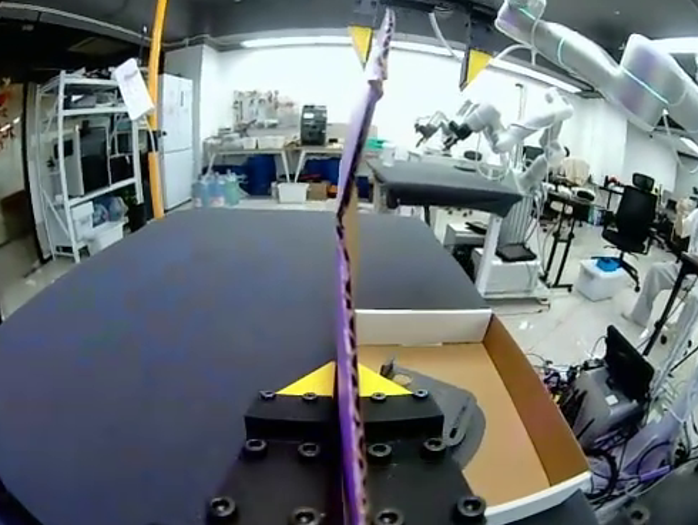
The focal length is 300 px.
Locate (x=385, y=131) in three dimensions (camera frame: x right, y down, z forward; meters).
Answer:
(0.585, -2.080, 4.470)

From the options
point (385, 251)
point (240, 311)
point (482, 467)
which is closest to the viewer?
point (482, 467)

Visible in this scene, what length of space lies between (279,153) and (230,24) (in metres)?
2.416

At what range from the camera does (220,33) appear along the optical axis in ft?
11.254

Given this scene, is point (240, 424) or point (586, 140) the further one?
point (586, 140)

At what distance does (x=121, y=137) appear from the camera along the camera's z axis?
2737 millimetres

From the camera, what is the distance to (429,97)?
4237mm

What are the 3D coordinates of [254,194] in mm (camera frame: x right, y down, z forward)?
(-1460, -1041, 4400)

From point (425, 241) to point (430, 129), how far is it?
175.2cm

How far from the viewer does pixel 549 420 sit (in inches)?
6.34

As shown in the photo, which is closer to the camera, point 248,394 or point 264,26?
point 248,394

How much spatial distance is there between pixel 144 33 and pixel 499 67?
18.861 feet

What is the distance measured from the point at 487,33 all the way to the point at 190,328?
41.3 centimetres

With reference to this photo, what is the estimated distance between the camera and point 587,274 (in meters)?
1.809

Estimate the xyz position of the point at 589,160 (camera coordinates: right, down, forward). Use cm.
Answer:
(468.1, -193.9, 421.9)

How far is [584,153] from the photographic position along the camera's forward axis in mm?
4217

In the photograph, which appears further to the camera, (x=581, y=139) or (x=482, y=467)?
(x=581, y=139)

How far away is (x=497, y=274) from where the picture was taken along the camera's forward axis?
1658 mm

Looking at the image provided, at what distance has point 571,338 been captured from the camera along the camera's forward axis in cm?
141.1

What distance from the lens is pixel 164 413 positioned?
18.3cm

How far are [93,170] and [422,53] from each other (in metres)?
4.901

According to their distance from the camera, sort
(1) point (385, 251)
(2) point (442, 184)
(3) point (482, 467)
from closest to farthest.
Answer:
(3) point (482, 467)
(1) point (385, 251)
(2) point (442, 184)

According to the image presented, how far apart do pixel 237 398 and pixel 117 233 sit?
3.110 m
